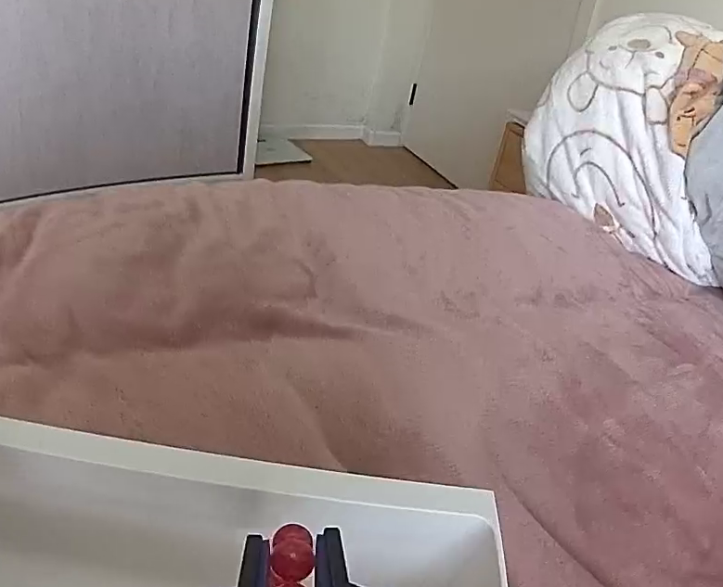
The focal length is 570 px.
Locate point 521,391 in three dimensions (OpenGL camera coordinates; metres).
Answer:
(0.130, -0.076, -0.446)

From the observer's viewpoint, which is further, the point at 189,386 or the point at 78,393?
the point at 189,386

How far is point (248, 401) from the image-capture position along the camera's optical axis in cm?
36.5

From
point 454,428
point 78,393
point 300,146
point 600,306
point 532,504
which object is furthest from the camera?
point 300,146

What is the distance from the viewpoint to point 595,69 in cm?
75.4

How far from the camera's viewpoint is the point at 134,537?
235mm

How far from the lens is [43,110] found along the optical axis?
4.377 feet

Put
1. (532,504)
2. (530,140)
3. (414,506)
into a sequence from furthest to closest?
(530,140) → (532,504) → (414,506)

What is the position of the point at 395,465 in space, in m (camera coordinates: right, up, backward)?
(0.023, -0.110, -0.357)

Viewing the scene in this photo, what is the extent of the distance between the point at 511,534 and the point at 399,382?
0.139 m

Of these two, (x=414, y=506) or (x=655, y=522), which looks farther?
(x=655, y=522)

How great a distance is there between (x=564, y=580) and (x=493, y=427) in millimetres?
127

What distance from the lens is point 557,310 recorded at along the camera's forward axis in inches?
21.95

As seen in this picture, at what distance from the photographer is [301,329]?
1.432 feet

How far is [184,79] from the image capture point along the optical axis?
1491 mm

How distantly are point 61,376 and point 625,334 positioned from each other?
53.2 cm

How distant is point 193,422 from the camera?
0.338 meters

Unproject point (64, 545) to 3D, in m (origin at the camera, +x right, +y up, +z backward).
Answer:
(-0.151, -0.124, -0.240)

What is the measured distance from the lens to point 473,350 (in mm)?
469

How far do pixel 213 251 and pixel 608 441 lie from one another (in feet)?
1.192

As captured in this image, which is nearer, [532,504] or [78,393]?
[78,393]

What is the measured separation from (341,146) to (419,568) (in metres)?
2.368

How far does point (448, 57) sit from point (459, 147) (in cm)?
38.4
